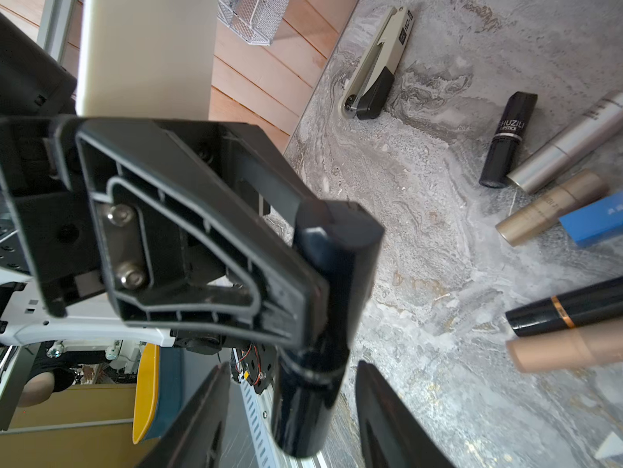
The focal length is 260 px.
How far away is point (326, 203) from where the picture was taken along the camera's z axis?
2.70 inches

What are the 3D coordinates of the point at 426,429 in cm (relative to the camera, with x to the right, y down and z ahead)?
(10.1, 16.1, 24.0)

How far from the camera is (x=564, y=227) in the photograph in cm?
19.4

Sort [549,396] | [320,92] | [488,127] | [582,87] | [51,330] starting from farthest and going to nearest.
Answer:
1. [320,92]
2. [51,330]
3. [488,127]
4. [582,87]
5. [549,396]

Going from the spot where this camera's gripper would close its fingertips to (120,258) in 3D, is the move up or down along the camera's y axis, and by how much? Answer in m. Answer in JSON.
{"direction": "up", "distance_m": 0.042}

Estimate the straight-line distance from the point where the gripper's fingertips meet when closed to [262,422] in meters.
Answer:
0.393

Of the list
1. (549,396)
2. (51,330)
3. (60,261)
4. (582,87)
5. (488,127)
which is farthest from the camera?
(51,330)

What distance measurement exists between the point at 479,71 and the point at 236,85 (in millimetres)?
484

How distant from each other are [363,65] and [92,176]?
0.412m

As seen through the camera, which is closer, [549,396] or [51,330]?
[549,396]

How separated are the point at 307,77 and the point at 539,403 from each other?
0.665 meters

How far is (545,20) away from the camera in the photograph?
0.252 meters

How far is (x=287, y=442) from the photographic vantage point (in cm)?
7.7

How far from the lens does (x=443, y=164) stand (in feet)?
0.960

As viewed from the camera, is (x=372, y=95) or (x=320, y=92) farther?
(x=320, y=92)

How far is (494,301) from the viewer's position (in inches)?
8.96

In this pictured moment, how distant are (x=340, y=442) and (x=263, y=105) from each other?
2.047 feet

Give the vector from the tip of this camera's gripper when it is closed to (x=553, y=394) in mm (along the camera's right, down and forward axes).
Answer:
(165, 52, 94)

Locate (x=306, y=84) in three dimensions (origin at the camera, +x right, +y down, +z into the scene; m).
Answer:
(-0.015, -0.346, 0.642)

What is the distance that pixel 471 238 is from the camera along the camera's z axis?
0.831ft

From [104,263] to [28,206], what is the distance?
2.6 cm

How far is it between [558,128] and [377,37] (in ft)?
0.879

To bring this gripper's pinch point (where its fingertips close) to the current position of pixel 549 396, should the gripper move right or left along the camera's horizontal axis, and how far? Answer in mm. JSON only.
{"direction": "right", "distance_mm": 163}

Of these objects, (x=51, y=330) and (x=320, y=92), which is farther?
(x=320, y=92)

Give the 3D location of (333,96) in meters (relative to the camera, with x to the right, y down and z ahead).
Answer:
(0.039, -0.246, 0.499)

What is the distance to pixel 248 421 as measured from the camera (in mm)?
438

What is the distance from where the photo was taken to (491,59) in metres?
0.281
